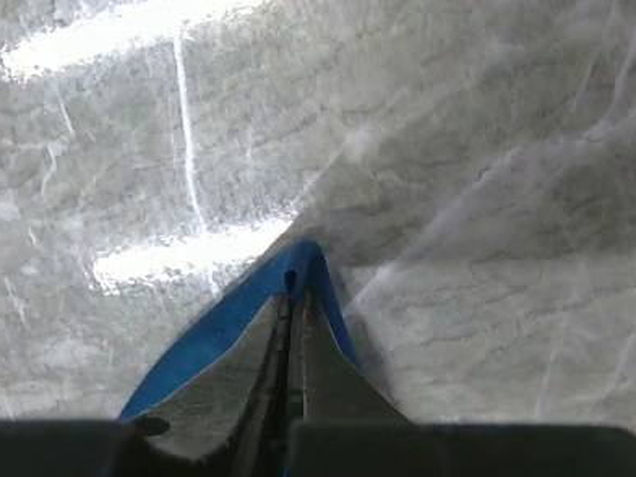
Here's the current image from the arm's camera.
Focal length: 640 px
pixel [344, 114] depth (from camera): 0.145 m
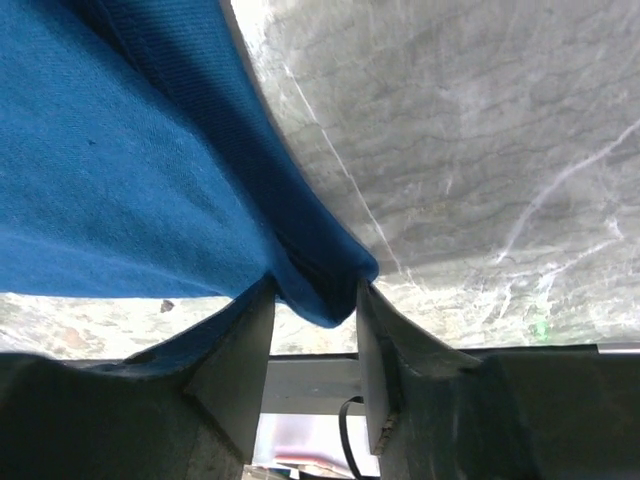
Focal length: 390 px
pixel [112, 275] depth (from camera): 0.167 m
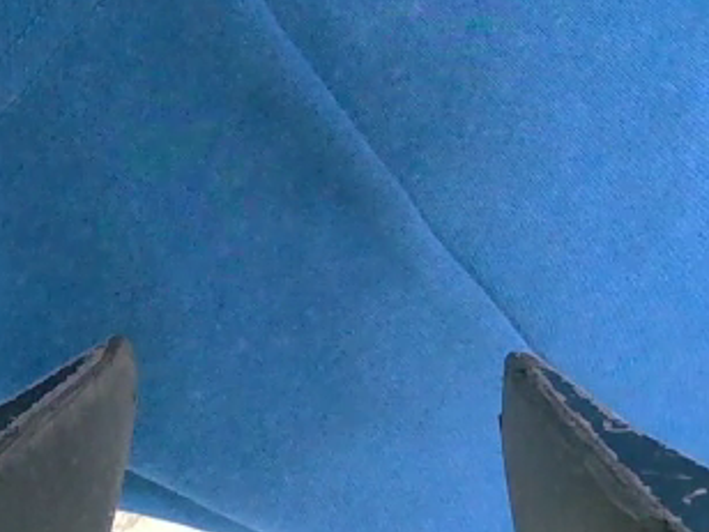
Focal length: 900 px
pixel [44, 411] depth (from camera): 0.111 m
